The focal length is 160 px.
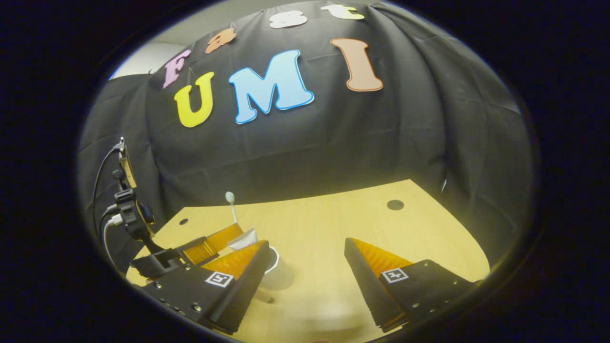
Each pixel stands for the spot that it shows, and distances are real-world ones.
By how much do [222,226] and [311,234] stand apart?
12.56 inches

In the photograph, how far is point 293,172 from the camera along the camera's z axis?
25.00 inches

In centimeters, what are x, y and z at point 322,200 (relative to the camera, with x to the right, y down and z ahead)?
(5.8, 9.6, 52.0)

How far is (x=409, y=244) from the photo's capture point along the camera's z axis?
25.2cm

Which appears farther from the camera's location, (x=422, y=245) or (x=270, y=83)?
(x=270, y=83)

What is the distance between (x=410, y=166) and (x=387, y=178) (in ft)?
0.415

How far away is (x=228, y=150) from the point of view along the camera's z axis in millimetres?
650

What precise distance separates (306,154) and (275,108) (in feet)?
0.804

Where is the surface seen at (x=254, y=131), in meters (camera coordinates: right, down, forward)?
(-0.218, -0.215, 0.600)

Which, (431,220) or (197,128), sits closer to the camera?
(431,220)

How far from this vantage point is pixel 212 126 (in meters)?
0.625

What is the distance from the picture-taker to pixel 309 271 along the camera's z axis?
0.261m

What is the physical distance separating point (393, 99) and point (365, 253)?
0.625 metres

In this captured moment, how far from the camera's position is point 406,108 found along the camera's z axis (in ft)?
1.509

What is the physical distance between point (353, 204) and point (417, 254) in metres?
0.272

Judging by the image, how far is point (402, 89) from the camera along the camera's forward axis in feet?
1.404

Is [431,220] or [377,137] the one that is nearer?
[431,220]

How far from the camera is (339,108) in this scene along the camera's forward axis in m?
0.512

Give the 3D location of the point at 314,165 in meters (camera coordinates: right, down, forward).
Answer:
(0.034, -0.048, 0.612)

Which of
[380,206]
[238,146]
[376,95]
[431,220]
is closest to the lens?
[431,220]

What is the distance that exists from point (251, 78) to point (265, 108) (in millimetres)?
201

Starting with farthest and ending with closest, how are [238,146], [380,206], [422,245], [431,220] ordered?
[238,146], [380,206], [431,220], [422,245]

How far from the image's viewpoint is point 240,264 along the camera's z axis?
91mm
